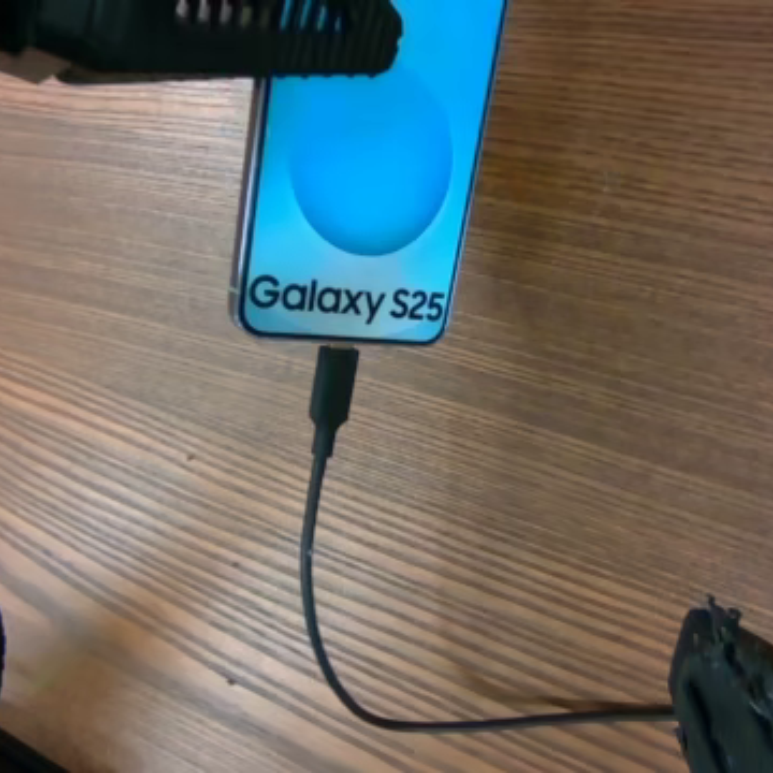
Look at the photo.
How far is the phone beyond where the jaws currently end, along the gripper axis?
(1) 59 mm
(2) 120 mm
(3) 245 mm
2
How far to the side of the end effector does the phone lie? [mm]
right by 5 mm
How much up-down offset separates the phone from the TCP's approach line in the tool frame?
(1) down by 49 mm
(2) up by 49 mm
2
